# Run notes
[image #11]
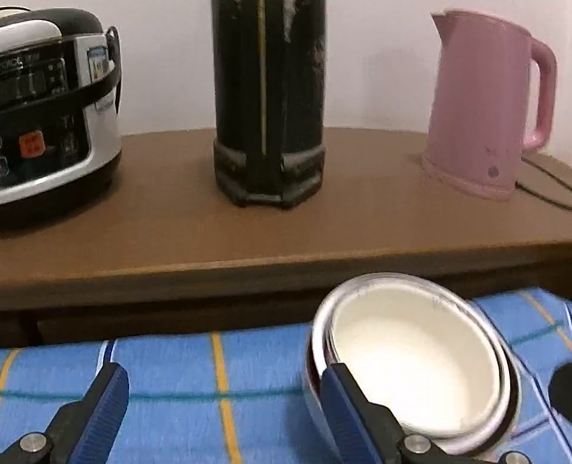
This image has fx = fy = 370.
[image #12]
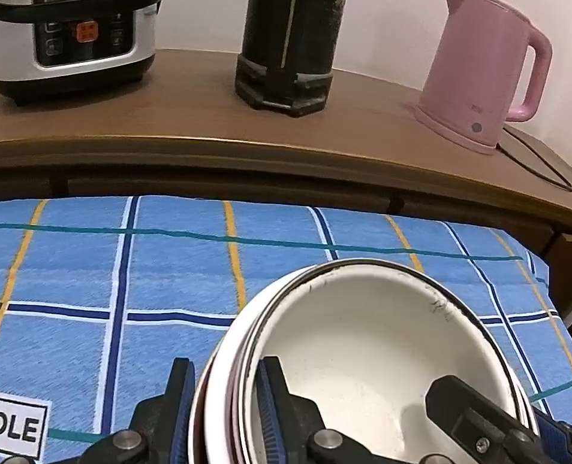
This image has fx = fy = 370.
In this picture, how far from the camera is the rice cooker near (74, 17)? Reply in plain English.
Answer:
From the viewpoint of this photo, the rice cooker near (74, 17) is 26.7 cm away.
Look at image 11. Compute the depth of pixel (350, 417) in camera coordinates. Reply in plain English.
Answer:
The z-distance from the camera to pixel (350, 417) is 8.9 cm.
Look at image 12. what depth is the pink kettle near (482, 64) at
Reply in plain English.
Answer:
The pink kettle near (482, 64) appears at a camera distance of 42.7 cm.
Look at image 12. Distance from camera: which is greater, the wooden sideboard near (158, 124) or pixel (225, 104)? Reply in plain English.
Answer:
From the camera's viewpoint, the farther of the wooden sideboard near (158, 124) and pixel (225, 104) is pixel (225, 104).
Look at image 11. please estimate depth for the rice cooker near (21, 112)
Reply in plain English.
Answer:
The camera is separated from the rice cooker near (21, 112) by 23.2 cm.
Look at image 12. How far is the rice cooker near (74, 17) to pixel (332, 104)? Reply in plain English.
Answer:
The 3D distance between the rice cooker near (74, 17) and pixel (332, 104) comes to 32.7 cm.
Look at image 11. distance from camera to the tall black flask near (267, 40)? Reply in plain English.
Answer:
The tall black flask near (267, 40) lies at roughly 25.4 cm from the camera.
